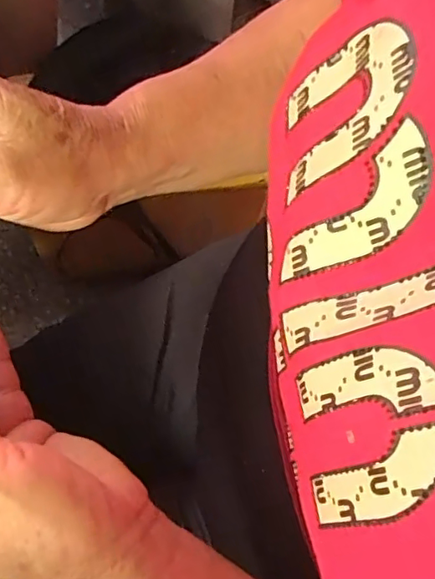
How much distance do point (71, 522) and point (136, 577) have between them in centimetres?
3.0

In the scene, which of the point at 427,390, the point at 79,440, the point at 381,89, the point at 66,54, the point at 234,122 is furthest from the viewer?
the point at 66,54

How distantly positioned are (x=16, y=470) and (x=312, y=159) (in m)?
0.145

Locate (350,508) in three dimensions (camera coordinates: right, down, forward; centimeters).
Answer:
(3.7, 6.2, 15.0)

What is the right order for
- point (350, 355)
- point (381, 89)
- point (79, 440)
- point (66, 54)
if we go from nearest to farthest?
point (350, 355), point (381, 89), point (79, 440), point (66, 54)

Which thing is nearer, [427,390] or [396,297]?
[427,390]

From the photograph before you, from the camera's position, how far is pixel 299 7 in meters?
0.310

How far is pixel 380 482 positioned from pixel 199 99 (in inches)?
7.61

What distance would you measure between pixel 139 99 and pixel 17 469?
17.4 cm

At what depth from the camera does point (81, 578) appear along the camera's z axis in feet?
0.533

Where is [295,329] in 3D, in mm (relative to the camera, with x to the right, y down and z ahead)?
(25, 14, 187)

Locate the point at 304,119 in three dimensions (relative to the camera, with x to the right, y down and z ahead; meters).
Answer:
(0.030, -0.059, 0.217)

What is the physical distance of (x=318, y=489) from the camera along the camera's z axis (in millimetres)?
166

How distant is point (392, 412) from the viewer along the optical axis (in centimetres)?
14.5

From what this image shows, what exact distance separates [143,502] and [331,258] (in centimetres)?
11.0

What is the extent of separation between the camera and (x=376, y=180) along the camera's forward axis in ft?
0.588

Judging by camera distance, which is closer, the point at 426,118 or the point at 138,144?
the point at 426,118

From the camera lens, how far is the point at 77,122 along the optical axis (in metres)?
0.226

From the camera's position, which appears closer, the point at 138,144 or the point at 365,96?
the point at 365,96

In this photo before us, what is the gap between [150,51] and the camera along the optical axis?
0.778 meters

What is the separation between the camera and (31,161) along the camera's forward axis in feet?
0.687

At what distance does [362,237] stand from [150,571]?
13.0 cm

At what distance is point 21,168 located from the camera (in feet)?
0.680
